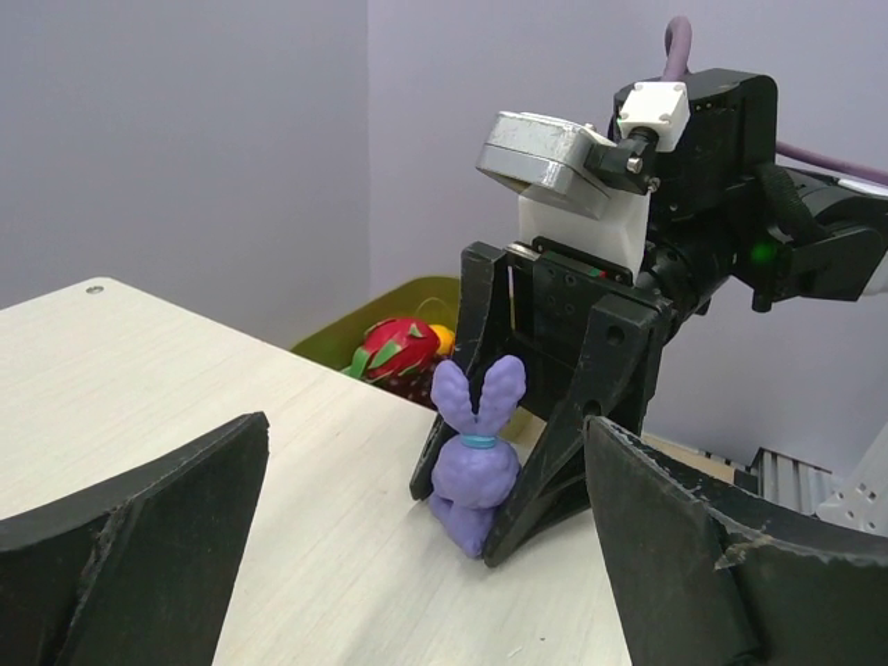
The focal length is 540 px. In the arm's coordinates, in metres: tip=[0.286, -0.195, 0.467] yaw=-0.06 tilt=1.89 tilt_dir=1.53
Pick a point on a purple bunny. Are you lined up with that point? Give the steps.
Purple bunny: at (476, 471)
Spot straight below the gripper: (415, 653)
Error right in the picture ≈ 0.021 m
Error up in the picture ≈ 0.046 m
Picture right, in the arm's axes = (cos(yaw), sin(yaw)) = (cos(-0.06), sin(-0.06)) = (0.998, -0.060)
Picture up, in the arm's axes = (-sin(yaw), cos(yaw)) = (0.060, 0.998)
Move = error right × picture right + error up × picture up = 0.021 × (0.998, -0.060) + 0.046 × (0.060, 0.998) = (0.024, 0.045) m
Target = tip + move = (0.286, -0.195) + (0.024, 0.045) = (0.310, -0.150) m
Length of the move = √(0.024² + 0.045²) = 0.051 m
Lined up (within 0.02 m)? 0.051 ≥ 0.02, so no
